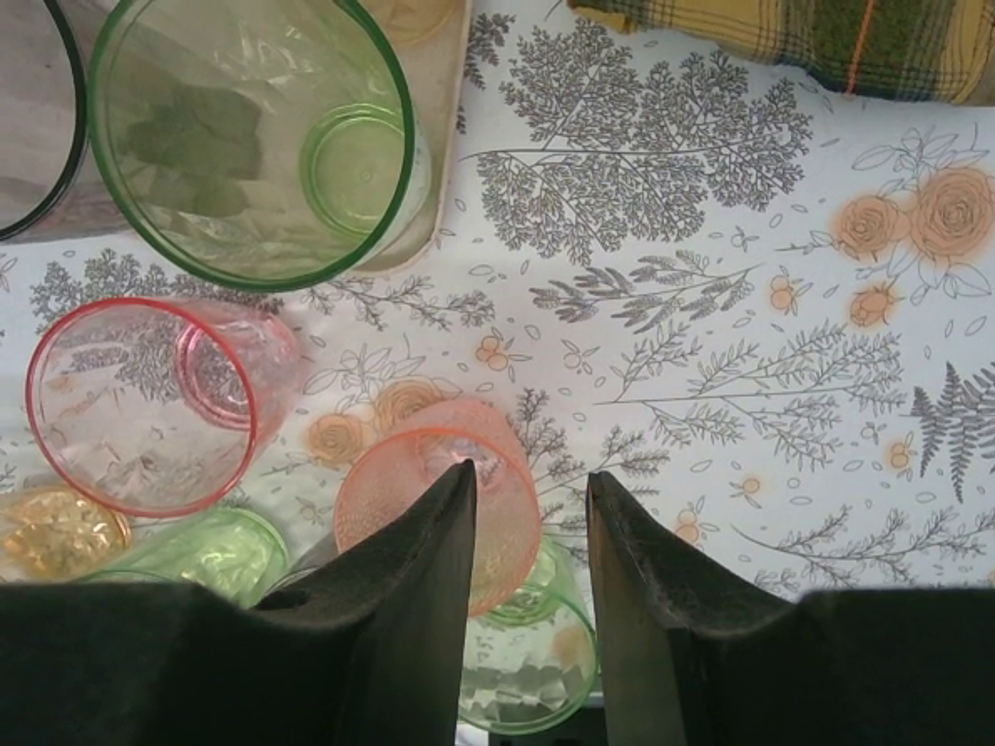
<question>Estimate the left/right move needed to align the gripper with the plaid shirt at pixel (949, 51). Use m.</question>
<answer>right by 0.17</answer>
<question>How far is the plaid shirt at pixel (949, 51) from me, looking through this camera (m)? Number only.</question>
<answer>0.28</answer>
